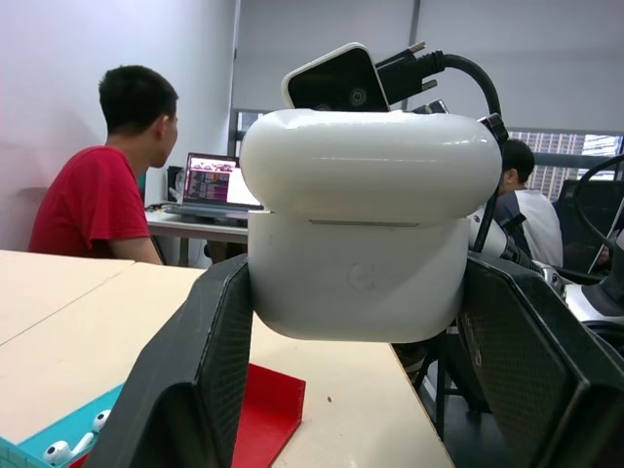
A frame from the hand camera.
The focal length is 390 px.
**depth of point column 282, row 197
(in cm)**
Depth: 7.9 centimetres.

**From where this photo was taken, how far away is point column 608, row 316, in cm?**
30.3 centimetres.

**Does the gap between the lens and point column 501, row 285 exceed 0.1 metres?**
no

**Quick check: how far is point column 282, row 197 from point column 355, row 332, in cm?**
About 3.6 centimetres, straight-line.

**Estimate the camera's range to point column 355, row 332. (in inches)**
Estimated at 3.5 inches.

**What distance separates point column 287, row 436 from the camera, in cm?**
Somewhere near 29.3 centimetres.

